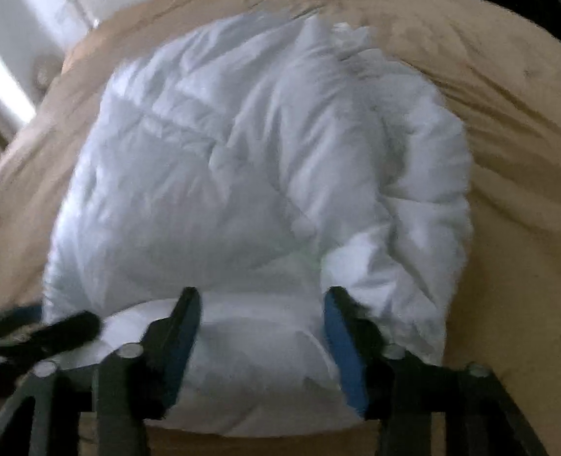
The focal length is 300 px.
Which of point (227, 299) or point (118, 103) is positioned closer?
point (227, 299)

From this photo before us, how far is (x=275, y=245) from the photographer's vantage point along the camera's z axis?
149 millimetres

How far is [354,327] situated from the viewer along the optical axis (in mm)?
94

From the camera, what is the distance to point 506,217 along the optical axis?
19.6 cm

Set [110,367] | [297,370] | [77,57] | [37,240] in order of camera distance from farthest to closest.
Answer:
[77,57], [37,240], [297,370], [110,367]

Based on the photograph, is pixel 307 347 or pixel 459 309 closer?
pixel 307 347

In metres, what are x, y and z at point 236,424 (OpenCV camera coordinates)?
(-0.020, 0.098, 0.128)

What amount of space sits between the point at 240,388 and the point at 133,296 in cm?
7.3

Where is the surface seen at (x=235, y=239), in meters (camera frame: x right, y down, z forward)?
(-0.022, 0.006, 0.148)

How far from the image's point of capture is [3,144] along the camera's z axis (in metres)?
1.112

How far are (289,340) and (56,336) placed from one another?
0.122m

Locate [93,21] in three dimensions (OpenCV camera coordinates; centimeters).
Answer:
(-87.9, -98.9, 99.8)

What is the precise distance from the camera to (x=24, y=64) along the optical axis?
39.66 inches

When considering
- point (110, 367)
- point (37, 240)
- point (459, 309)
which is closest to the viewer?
point (110, 367)

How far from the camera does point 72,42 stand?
1051mm

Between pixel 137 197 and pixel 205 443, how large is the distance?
0.161 meters

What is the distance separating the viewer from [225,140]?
0.566ft

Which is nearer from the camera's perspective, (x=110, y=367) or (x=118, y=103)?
(x=110, y=367)

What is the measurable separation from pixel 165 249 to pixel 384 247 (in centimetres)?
10.5

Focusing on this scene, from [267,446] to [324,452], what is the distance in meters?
0.036

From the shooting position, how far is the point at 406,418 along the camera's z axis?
0.184ft

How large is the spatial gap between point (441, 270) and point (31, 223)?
506 mm

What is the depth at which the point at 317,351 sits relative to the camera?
0.115 m
